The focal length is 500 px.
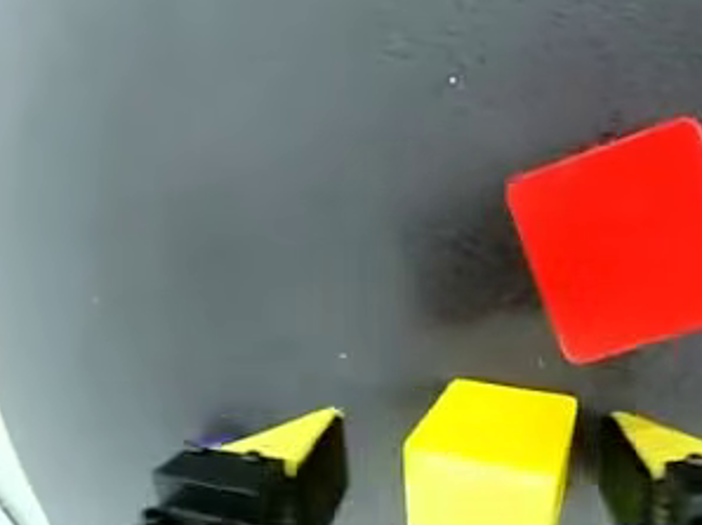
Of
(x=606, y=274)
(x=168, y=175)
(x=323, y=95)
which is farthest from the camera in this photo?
(x=168, y=175)

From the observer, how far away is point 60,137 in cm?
18.4

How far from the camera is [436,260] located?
0.11 meters

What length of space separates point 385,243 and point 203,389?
9.1 cm

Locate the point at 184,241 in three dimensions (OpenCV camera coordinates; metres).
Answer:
(-0.053, -0.006, 0.150)

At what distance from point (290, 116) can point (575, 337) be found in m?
0.09

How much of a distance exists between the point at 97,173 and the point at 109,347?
0.07 metres

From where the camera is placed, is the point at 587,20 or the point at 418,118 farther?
the point at 418,118

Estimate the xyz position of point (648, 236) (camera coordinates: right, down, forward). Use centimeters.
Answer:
(4.0, -0.3, 5.8)

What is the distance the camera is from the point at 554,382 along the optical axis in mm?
101

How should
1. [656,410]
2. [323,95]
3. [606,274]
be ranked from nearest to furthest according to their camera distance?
[606,274], [656,410], [323,95]

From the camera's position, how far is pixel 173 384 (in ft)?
0.56

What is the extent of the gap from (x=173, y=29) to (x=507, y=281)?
12.3cm

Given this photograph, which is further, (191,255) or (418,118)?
(191,255)

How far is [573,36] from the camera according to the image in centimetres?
8.2

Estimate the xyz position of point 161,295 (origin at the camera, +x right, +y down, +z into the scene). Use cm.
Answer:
(-6.6, 1.2, 16.3)

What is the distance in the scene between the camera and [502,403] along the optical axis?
0.10 m

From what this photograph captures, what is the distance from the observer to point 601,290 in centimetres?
6.3

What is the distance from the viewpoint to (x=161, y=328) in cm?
16.7

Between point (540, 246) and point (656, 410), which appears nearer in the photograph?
point (540, 246)

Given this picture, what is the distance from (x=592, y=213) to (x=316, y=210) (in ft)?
0.24

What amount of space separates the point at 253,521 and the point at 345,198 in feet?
0.24

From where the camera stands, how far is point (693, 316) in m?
0.06
